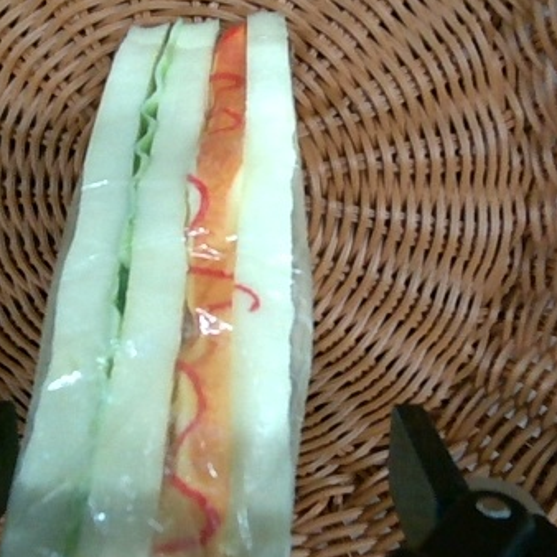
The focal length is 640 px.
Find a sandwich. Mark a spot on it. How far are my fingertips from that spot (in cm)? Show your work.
Where the fingertips would meet: pixel (209, 414), depth ~ 16.3 cm
Sandwich: pixel (172, 348), depth ~ 12.3 cm
Ahead = object depth - fingertip depth = 12.3 - 16.3 = -4.0 cm
Right of the fingertips ~ -0.4 cm
Down from the fingertips ~ -2.6 cm
Total distance = sqrt(ahead**2 + right**2 + down**2) = sqrt((-4.0)**2 + (-0.4)**2 + (-2.6)**2) = 4.8 cm
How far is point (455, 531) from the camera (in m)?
0.100
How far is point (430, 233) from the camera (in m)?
0.206
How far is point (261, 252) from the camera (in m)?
0.133
